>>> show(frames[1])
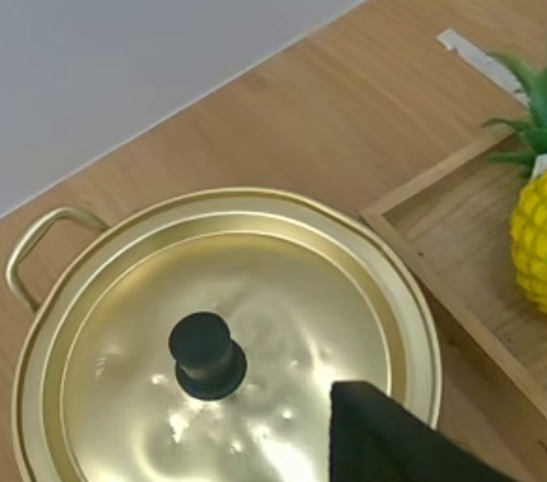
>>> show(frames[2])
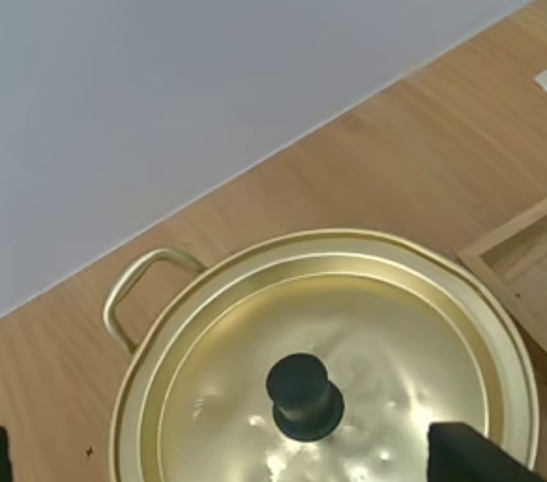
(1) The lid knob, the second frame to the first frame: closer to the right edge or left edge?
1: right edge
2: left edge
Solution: 2
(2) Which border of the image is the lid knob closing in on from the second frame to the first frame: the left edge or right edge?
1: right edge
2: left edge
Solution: 2
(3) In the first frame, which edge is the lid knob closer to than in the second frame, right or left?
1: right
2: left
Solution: 2
